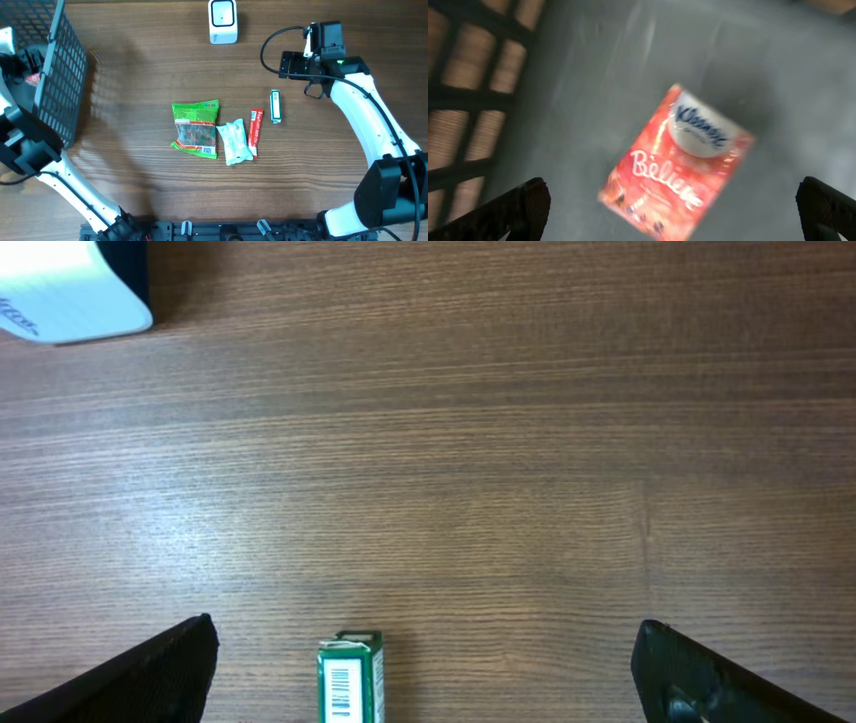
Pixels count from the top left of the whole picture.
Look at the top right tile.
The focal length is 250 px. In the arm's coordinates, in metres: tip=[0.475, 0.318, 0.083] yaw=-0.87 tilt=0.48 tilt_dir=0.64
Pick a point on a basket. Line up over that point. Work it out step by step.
Basket: at (829, 94)
Going straight down, the gripper lands at: (669, 151)
Gap right in the image ~ 0.125 m
Gap up in the image ~ 0.043 m
Image right, in the arm's axes = (cos(yaw), sin(yaw)) = (cos(-0.87), sin(-0.87)) = (0.645, -0.764)
Image up, in the arm's axes = (-sin(yaw), cos(yaw)) = (0.764, 0.645)
Move = gap right * image right + gap up * image up = 0.125 * (0.645, -0.764) + 0.043 * (0.764, 0.645) = (0.113, -0.068) m
Goal = tip + move = (0.475, 0.318) + (0.113, -0.068) = (0.588, 0.250) m
Distance to move = sqrt(0.113**2 + (-0.068)**2) = 0.132 m
Lined up before the move (within 0.02 m)? 0.132 >= 0.02, so no
